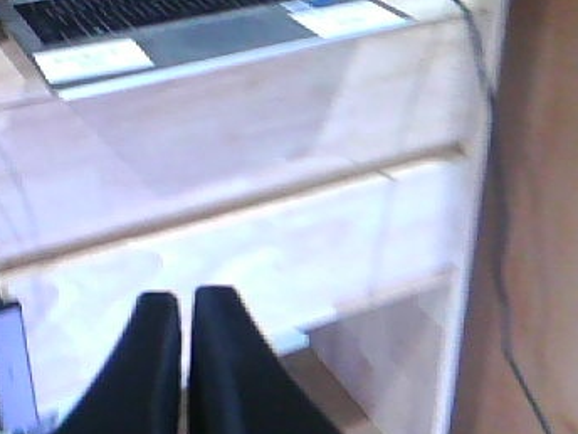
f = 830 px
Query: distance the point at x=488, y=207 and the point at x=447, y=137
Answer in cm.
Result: 26.6
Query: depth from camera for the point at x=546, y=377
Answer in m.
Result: 1.108
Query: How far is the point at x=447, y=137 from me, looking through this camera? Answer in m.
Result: 0.855
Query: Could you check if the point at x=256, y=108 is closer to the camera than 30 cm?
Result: Nope.
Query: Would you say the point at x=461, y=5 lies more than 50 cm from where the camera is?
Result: Yep.
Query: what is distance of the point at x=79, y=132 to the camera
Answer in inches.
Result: 25.5
